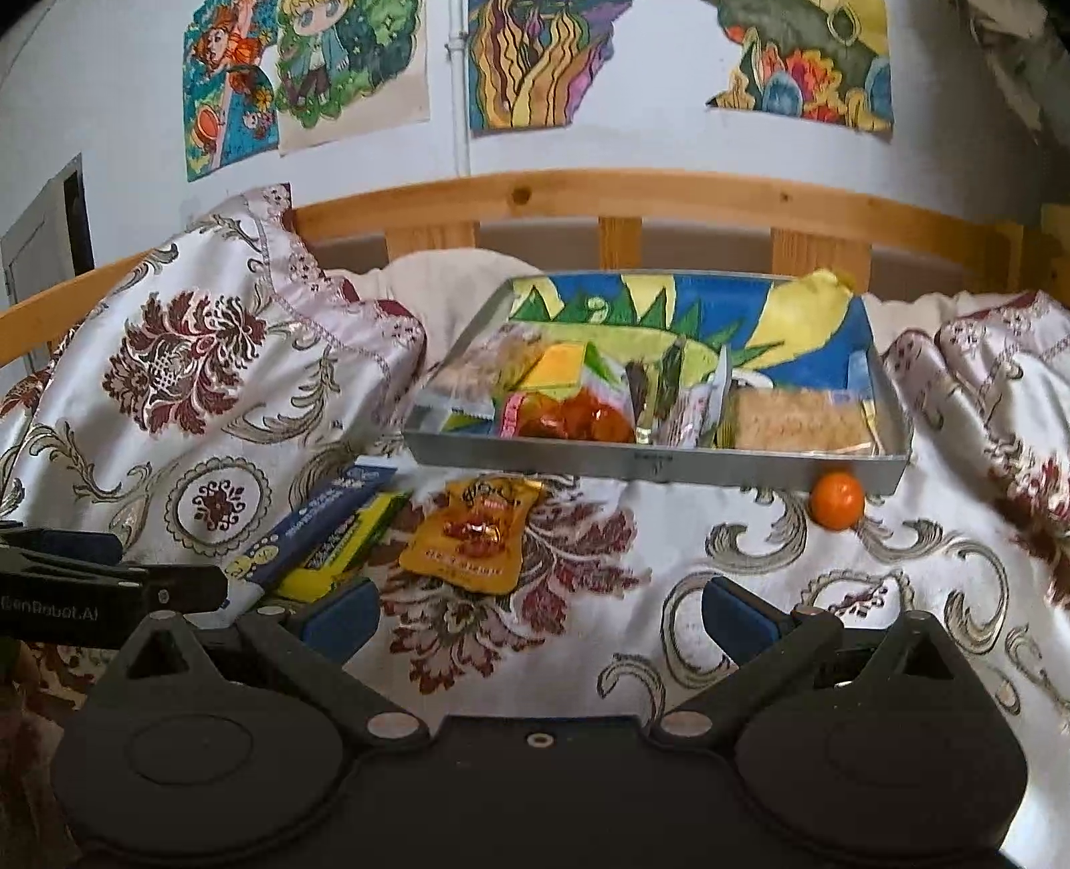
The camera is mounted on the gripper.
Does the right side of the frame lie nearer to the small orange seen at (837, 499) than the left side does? yes
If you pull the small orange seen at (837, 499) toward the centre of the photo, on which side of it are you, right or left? left
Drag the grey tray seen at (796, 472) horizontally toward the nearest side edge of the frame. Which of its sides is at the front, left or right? right
